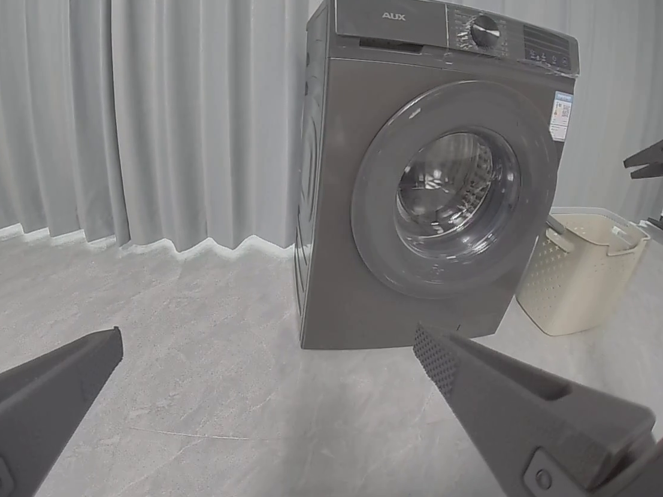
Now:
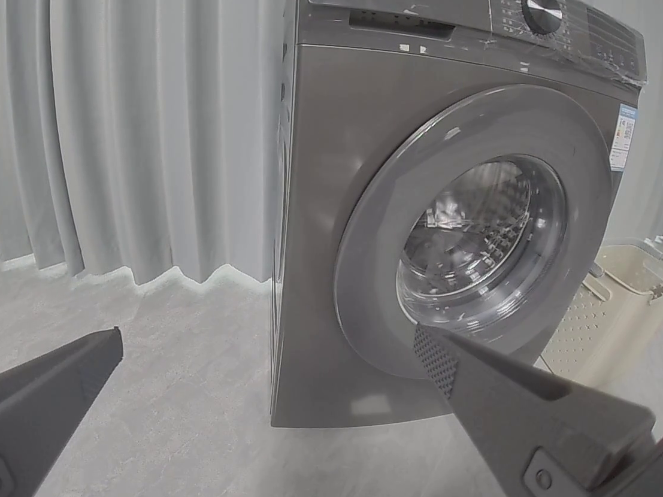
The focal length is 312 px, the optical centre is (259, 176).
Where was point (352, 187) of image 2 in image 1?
[361, 146]
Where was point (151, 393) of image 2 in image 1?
[200, 330]
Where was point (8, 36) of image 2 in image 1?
[71, 39]
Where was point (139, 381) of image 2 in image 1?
[189, 323]
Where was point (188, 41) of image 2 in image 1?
[229, 48]
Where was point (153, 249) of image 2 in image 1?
[192, 221]
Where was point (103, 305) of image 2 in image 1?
[149, 268]
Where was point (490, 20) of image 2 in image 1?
[447, 40]
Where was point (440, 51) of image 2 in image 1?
[415, 61]
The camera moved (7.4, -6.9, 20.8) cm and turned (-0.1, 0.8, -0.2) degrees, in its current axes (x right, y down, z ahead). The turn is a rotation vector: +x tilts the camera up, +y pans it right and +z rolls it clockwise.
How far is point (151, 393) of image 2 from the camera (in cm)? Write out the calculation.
Match in image 1: (200, 330)
Lens distortion: too large to triangulate
Depth ≈ 61.7 cm
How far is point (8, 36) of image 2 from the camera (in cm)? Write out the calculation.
Match in image 1: (71, 39)
Lens distortion: too large to triangulate
Depth ≈ 72.1 cm
